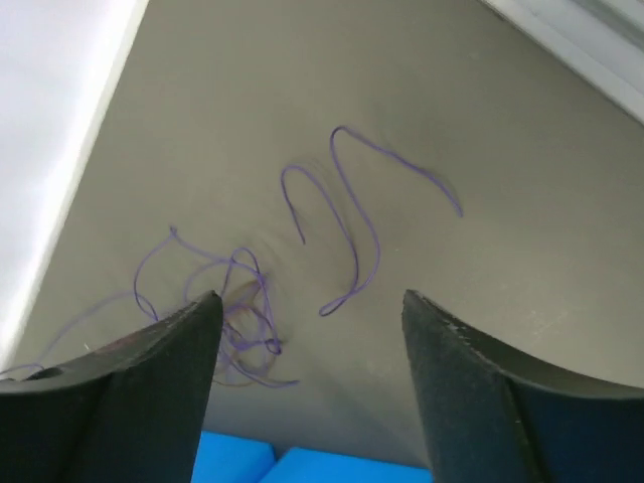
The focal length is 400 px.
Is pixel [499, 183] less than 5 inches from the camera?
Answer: No.
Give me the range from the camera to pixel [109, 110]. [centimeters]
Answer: 40.6 centimeters.
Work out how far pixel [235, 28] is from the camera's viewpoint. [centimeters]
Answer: 31.2 centimeters.
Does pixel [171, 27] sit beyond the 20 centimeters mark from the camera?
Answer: Yes.
